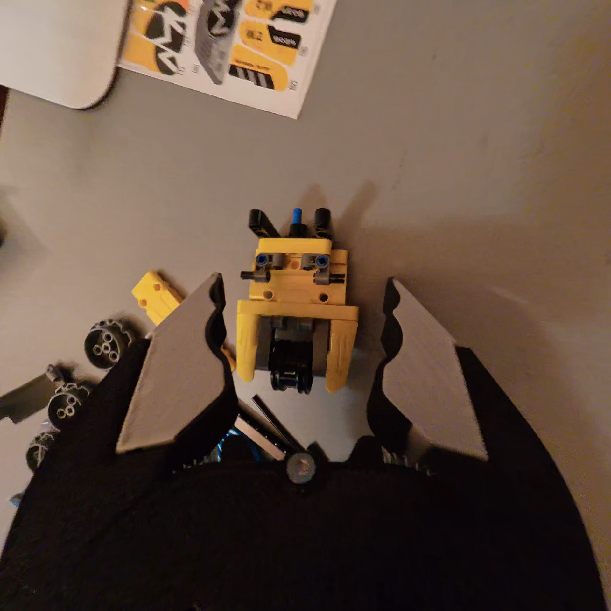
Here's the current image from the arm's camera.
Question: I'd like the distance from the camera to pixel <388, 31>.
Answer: 137 mm.

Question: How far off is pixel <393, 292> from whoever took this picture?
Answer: 121 mm.

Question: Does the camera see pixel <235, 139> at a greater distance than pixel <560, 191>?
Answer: Yes.

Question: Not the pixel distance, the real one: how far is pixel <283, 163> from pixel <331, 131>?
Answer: 33 mm.

